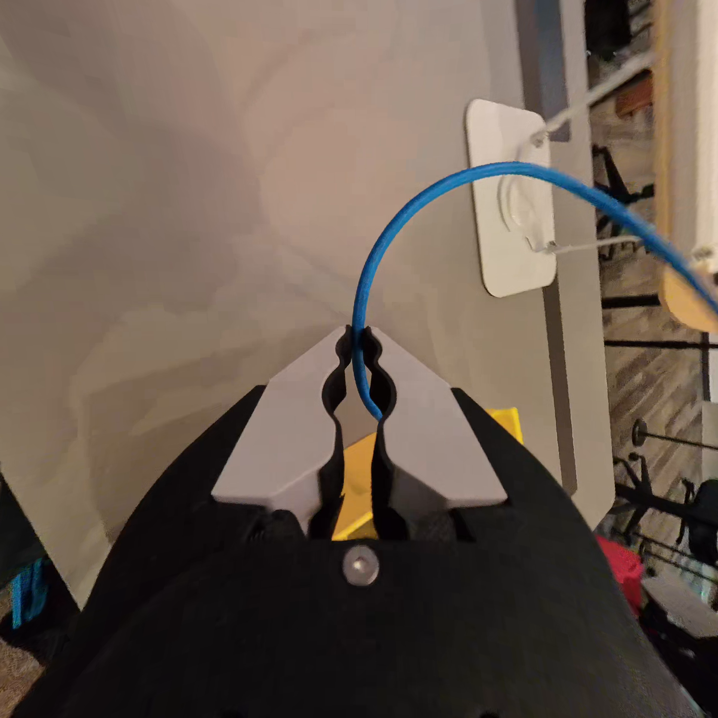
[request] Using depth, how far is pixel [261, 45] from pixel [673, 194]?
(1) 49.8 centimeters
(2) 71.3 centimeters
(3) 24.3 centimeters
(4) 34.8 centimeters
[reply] 4
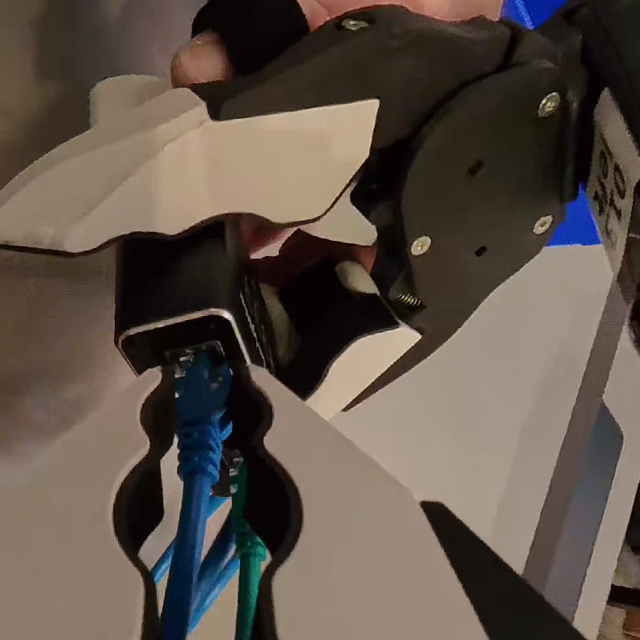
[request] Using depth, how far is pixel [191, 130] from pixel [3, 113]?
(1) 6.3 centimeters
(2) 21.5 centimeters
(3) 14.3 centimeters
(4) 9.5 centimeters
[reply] 3
